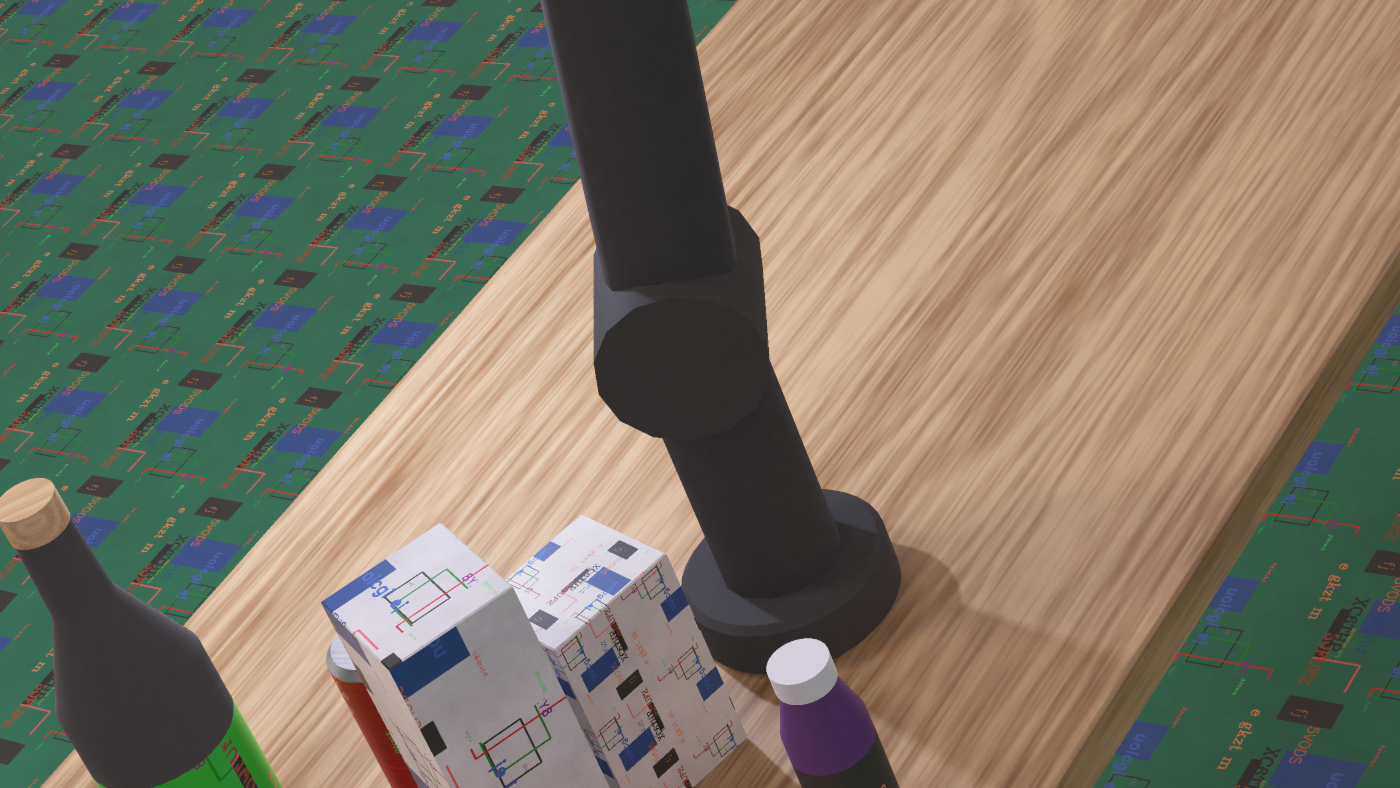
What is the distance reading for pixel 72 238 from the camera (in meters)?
3.640

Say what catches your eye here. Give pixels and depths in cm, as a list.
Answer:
- bottle (825, 722): 151.5 cm

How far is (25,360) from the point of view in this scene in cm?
346.9

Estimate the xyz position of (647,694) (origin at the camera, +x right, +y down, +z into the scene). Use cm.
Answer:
(-2.6, 14.7, 162.9)

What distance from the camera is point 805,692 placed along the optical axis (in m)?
1.506

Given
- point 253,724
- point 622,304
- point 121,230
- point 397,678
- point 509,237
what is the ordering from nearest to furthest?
point 397,678 → point 622,304 → point 253,724 → point 509,237 → point 121,230

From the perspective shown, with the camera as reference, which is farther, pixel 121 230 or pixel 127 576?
pixel 121 230

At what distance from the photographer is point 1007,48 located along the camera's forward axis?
211.6 centimetres

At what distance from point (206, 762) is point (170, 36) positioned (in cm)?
248.4

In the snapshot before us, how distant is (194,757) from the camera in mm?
1564

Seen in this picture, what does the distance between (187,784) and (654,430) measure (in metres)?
0.281

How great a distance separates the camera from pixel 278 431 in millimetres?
3207

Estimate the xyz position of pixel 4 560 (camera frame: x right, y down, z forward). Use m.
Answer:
(-0.667, 0.160, 3.188)

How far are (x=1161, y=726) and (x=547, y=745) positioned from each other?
103.4cm

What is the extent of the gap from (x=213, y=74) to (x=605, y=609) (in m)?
2.346

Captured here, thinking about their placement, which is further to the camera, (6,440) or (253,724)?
(6,440)

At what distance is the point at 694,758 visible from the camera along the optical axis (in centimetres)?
166.3

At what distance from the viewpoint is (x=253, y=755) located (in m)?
1.600
